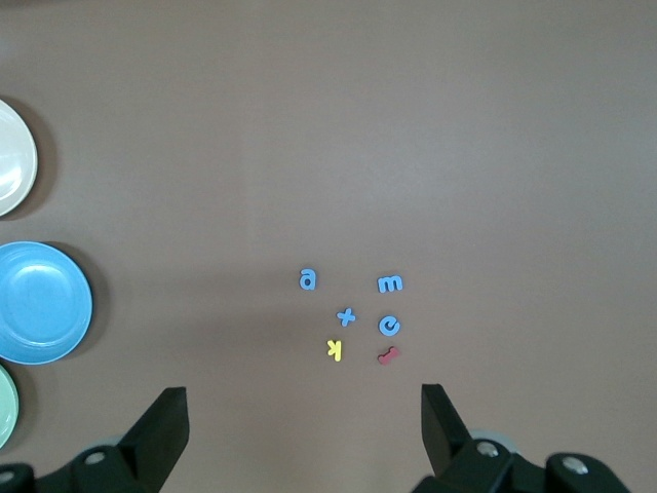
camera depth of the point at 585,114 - 61.2cm
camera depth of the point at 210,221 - 63.4cm
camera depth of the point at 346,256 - 63.7cm
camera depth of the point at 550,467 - 9.6cm
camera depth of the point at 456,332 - 64.5cm
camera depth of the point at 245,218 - 63.3cm
